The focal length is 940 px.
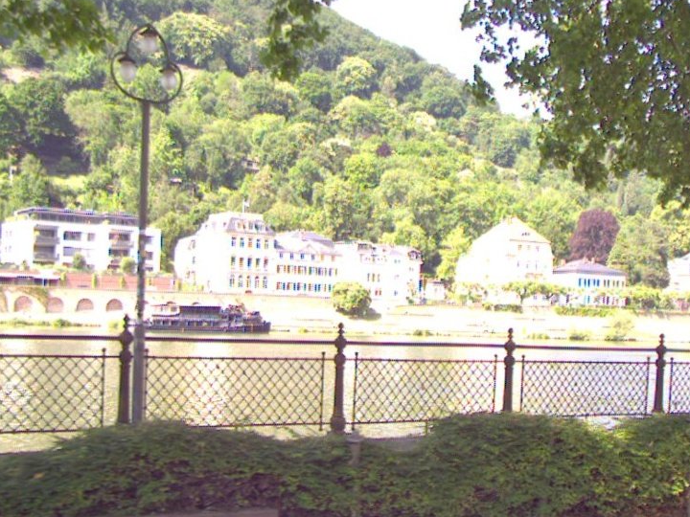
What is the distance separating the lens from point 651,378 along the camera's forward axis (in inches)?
523

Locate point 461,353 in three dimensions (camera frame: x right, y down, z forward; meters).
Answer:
(1.42, 1.13, 11.50)

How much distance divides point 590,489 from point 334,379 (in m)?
4.09

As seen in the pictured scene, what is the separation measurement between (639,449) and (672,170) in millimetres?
8974

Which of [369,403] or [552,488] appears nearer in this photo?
[552,488]

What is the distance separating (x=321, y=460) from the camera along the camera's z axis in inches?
229

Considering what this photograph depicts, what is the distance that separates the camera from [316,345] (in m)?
10.5

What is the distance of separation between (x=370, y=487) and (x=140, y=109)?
451 centimetres

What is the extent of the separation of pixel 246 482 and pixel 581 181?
8.89 meters

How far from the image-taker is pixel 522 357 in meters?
12.2

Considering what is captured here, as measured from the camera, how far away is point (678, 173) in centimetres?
1528

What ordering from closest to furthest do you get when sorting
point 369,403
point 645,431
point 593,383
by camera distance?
point 645,431 → point 369,403 → point 593,383

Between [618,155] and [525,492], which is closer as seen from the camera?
[525,492]

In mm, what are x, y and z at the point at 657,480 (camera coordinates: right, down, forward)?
(2377, 1633, 7161)

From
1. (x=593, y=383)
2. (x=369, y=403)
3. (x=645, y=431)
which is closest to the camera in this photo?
(x=645, y=431)

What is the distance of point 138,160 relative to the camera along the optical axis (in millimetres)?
8976

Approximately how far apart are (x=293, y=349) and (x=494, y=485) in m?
4.21

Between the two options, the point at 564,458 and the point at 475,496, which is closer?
the point at 475,496

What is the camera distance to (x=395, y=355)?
10885 millimetres

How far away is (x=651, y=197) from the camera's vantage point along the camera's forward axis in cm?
1572

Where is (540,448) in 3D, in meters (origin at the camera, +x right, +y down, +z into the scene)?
(1.36, 1.28, 6.55)

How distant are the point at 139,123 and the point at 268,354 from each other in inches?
108

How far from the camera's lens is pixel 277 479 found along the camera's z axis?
5.57 meters
